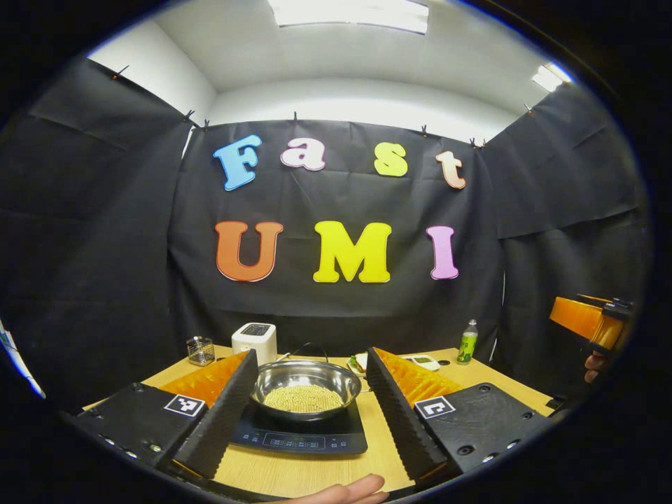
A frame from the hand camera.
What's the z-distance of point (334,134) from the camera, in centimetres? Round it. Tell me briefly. About 107cm.
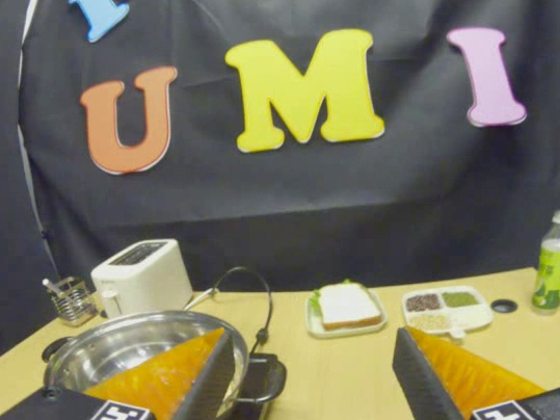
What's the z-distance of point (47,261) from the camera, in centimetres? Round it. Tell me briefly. About 84cm.
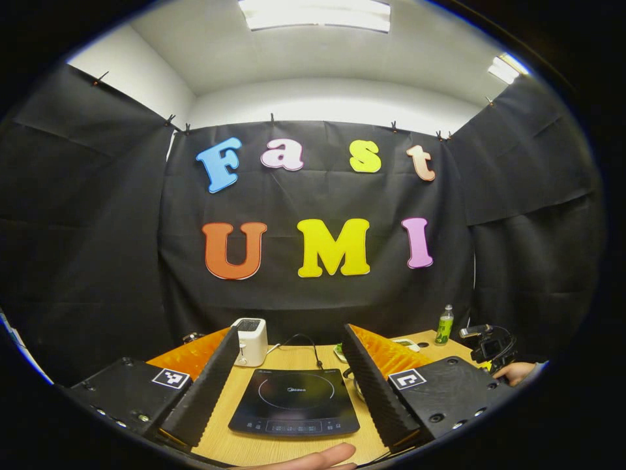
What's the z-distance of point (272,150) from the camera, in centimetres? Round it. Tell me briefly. About 102cm.
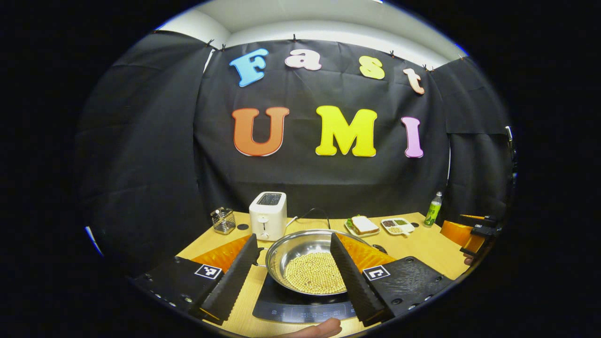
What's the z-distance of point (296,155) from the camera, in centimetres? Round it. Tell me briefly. About 77cm.
